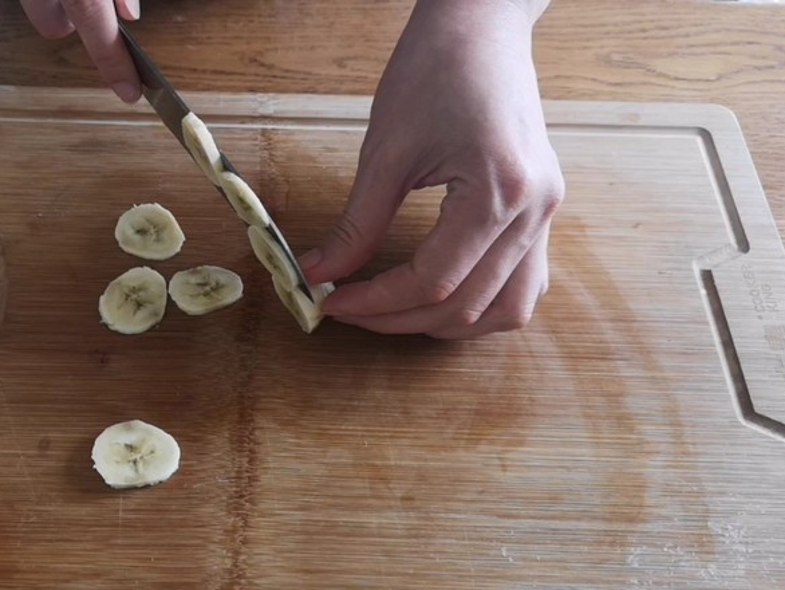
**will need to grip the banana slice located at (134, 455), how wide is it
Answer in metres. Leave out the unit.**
0.031

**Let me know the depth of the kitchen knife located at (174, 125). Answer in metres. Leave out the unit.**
0.470

